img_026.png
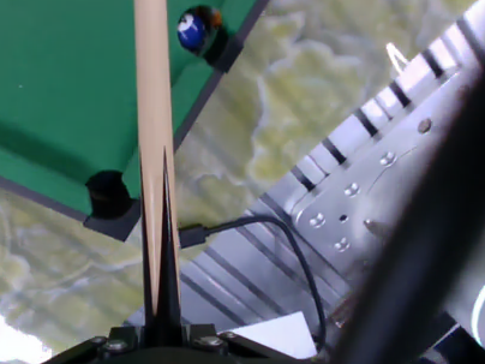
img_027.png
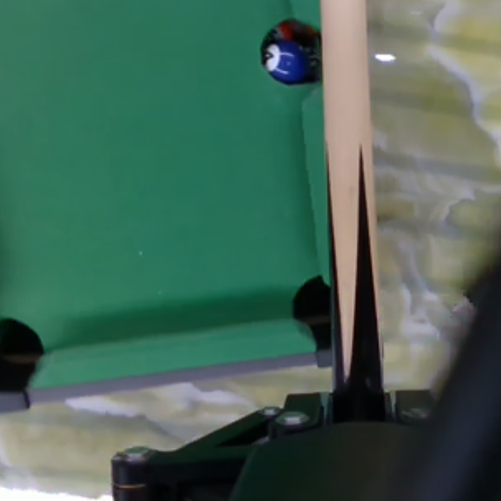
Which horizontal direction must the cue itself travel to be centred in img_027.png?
left
